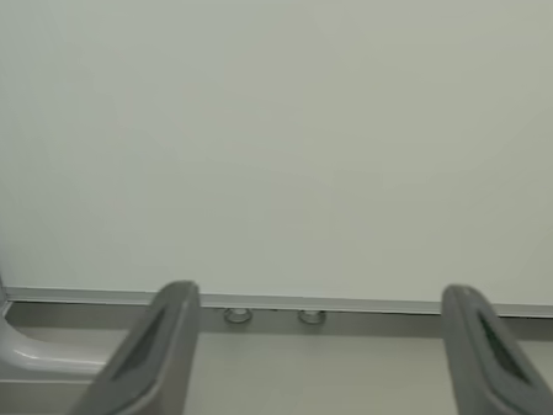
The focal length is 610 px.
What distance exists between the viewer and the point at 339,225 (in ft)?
2.27

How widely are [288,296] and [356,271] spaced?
9.0 centimetres

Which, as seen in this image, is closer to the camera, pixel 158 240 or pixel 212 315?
pixel 158 240

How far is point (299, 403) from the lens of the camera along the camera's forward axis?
0.69 metres

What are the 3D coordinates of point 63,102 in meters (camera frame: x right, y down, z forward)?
(-0.208, -0.102, 0.611)

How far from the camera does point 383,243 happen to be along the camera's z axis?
0.70m

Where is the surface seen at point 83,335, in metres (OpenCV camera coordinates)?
(-0.248, 0.165, 0.770)

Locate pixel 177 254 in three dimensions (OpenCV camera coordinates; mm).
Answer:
(-113, 55, 704)

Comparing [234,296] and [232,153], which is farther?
[234,296]

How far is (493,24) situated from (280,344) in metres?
0.46

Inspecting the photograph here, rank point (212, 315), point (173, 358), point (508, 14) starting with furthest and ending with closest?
point (212, 315) > point (508, 14) > point (173, 358)

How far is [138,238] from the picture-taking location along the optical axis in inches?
27.26

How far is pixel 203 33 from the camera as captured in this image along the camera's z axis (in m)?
0.58

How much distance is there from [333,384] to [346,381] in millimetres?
18

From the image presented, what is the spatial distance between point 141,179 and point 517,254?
0.45 metres

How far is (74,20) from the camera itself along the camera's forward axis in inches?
22.61

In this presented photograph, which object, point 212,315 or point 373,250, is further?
point 212,315

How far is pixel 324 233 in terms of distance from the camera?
0.70 m

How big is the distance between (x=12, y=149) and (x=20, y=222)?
0.09m

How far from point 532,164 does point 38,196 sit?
0.54 m

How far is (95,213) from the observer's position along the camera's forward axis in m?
0.67

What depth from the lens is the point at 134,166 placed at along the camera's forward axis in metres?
0.65

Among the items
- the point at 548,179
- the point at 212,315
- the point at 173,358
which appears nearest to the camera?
the point at 173,358
